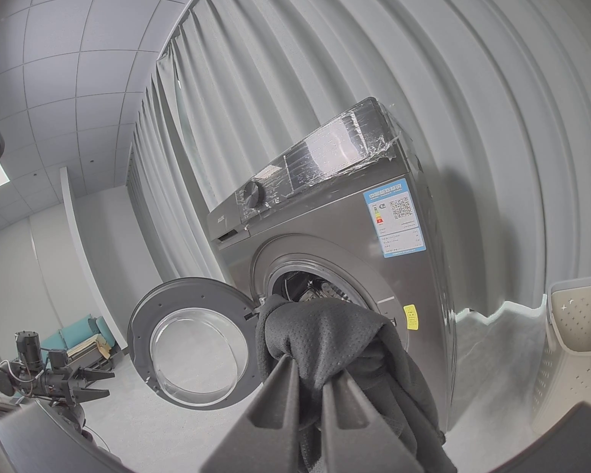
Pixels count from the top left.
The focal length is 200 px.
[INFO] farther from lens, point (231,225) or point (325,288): Point (325,288)
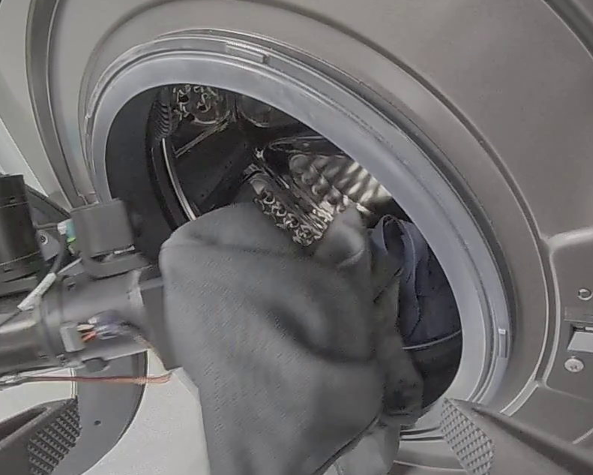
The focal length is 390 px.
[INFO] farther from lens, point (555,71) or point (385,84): Point (385,84)
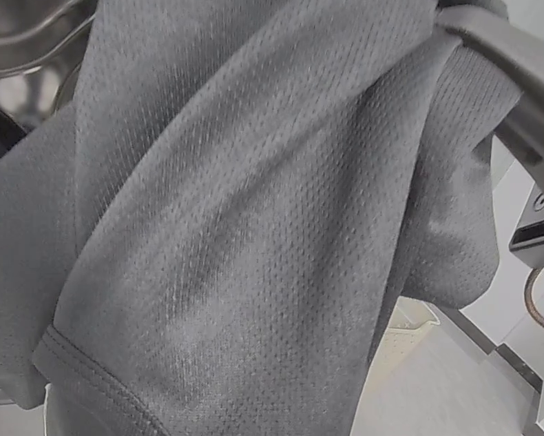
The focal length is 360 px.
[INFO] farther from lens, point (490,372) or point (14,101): Point (490,372)
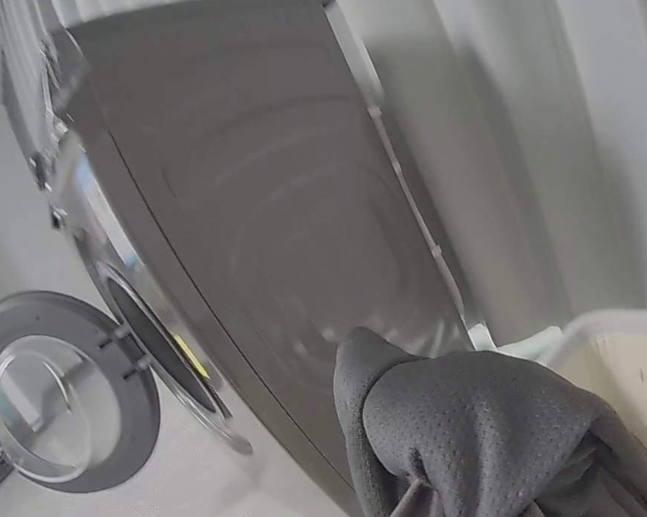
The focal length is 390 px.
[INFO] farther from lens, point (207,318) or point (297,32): Point (297,32)
